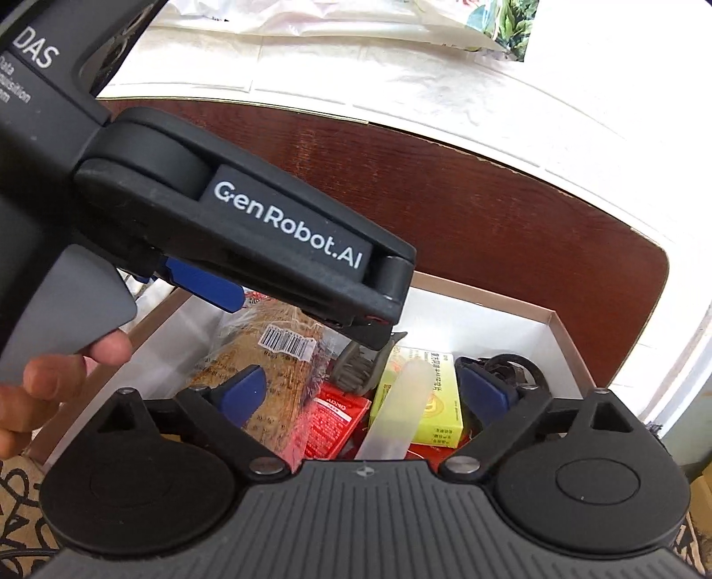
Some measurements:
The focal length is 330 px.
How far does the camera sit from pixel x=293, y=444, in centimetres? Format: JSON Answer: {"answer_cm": 14.1}
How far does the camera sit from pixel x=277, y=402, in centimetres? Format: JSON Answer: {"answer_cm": 15.7}
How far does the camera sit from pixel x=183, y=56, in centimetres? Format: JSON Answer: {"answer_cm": 27.9}
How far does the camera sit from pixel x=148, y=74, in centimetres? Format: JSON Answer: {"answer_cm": 28.7}
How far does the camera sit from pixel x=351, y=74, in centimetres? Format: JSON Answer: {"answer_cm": 27.3}
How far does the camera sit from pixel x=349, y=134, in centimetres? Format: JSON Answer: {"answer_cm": 26.1}
